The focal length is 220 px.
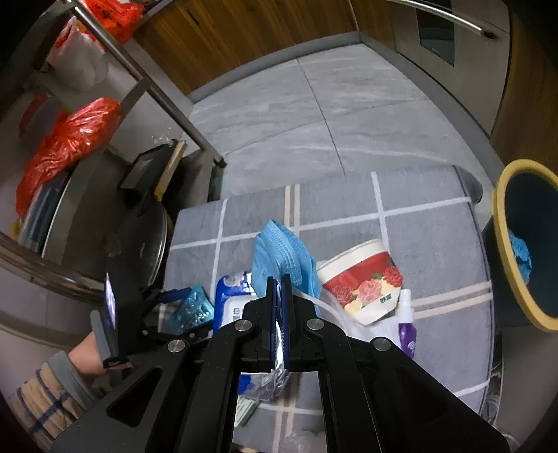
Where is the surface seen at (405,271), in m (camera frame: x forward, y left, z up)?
(0.216, -0.146, -0.048)

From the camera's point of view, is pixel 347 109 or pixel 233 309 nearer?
pixel 233 309

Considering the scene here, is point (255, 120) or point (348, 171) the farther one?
point (255, 120)

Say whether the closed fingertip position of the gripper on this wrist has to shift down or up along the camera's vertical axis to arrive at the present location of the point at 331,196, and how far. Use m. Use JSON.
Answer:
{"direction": "up", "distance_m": 0.085}

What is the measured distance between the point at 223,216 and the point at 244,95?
0.97 m

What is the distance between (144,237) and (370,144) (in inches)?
26.37

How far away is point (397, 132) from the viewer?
1.811 feet

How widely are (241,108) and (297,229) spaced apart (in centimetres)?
91.4

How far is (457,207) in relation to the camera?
0.687 ft

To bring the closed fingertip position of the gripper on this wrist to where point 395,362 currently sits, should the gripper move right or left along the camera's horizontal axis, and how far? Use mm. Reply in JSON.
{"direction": "right", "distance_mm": 37}

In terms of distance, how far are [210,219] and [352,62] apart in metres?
1.08

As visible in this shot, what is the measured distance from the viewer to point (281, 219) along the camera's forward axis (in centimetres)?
31.0

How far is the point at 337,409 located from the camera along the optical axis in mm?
40

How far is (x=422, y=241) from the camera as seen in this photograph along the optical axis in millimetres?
219

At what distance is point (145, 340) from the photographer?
19.2 cm

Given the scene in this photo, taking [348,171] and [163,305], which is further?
[348,171]

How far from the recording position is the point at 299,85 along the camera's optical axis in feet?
2.79

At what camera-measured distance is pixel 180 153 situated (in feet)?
1.82

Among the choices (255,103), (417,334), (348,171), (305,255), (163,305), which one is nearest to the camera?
(305,255)

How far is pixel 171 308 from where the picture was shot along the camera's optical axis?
32.1cm

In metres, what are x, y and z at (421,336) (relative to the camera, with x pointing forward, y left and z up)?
(0.178, -0.157, -0.118)

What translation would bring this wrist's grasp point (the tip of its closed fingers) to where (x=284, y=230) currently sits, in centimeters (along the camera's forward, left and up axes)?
(2.3, -0.2, 3.6)

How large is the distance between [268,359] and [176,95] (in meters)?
1.53

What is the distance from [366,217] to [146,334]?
1.031 feet

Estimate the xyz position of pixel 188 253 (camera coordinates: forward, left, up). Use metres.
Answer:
(0.355, 0.161, -0.040)

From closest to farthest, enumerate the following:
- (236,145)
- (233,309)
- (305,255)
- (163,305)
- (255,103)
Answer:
(305,255) → (233,309) → (163,305) → (236,145) → (255,103)

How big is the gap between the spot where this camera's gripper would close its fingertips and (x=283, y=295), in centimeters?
2.8
